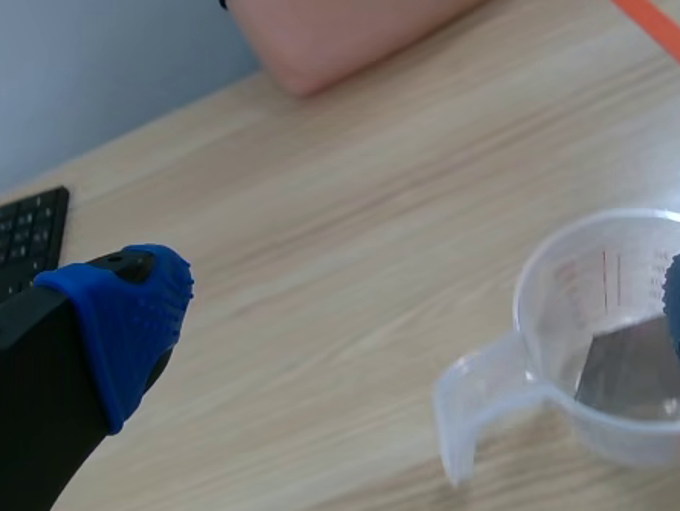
### Give the depth of the cup at x=622, y=357 relative to the camera.
28.6 cm

### Please determine how far apart the spot at pixel x=37, y=455 and the cup at x=622, y=357 are.
27.3 cm

### The spot at pixel x=28, y=127 and the spot at pixel x=12, y=343: which is further from the camera?
The spot at pixel x=28, y=127

### Tell me the distance from the viewpoint to the spot at pixel x=133, y=418.
38.4 cm

### Any idea how far the spot at pixel x=133, y=418 is from the spot at pixel x=671, y=100?
39.5 cm

### Length of the straight line joining the spot at pixel x=12, y=343 and the spot at pixel x=265, y=328?
31.4 cm

### camera-to-spot at pixel x=561, y=81 minus camera-to-spot at pixel x=37, y=455?
33.0 cm

